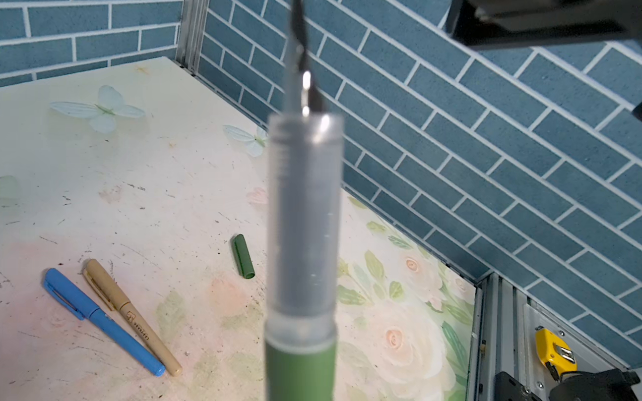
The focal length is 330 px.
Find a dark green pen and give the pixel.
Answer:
[301,374]

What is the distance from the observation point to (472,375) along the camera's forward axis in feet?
1.455

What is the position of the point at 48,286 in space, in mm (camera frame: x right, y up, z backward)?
(-246, -72, -275)

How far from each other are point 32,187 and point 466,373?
55.9 cm

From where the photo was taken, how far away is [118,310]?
28.8 centimetres

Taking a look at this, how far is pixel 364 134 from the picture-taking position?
0.618 m

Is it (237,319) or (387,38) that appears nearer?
(237,319)

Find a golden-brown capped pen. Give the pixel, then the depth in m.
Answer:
(132, 317), 0.286 m

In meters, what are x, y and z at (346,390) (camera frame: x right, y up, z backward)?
(0.026, -0.191, -0.344)

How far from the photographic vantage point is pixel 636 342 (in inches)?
23.08

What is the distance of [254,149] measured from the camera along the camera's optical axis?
0.556 metres

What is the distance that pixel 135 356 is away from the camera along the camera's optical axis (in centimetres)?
26.9

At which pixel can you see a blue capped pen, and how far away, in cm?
[101, 322], 27.2 cm

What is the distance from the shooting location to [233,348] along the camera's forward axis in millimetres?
319

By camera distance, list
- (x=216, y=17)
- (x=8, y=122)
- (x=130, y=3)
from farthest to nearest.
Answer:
1. (x=216, y=17)
2. (x=130, y=3)
3. (x=8, y=122)

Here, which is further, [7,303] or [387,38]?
[387,38]

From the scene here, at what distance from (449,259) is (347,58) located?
0.391 m

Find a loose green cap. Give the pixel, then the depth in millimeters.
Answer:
(243,255), 390 millimeters

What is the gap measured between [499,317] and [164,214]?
521 mm

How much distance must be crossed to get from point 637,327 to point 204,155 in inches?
29.31

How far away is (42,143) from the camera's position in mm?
377
